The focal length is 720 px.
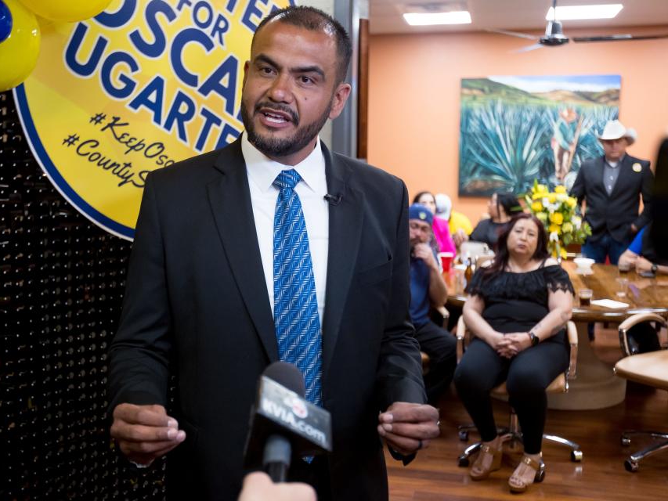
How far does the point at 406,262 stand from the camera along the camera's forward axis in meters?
1.62

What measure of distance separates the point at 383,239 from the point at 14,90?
91cm

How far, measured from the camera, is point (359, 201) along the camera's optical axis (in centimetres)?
154

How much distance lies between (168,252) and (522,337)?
2.79 m

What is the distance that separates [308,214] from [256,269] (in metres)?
0.19

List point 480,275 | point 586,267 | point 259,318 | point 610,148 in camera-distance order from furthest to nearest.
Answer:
point 610,148
point 586,267
point 480,275
point 259,318

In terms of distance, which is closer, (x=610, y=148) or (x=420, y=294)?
(x=420, y=294)

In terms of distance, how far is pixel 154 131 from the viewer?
190 centimetres

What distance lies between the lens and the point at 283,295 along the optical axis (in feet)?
4.65

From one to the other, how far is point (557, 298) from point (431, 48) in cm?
624

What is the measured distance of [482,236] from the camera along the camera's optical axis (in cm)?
636

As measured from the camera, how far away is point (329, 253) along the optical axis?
1.46m

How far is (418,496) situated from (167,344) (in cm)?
238

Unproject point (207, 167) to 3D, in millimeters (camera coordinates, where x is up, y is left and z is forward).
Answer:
(176, 266, 1525)

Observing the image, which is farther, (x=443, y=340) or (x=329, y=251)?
(x=443, y=340)

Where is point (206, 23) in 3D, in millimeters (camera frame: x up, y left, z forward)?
(610, 342, 1937)

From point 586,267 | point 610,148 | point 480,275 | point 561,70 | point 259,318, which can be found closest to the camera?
point 259,318

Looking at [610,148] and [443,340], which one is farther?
[610,148]

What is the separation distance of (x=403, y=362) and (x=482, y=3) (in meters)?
7.12

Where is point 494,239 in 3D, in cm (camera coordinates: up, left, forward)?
(9, -138, 617)

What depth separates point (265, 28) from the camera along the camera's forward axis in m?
1.48

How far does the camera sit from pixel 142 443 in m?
1.18

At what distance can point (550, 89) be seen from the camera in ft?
29.6
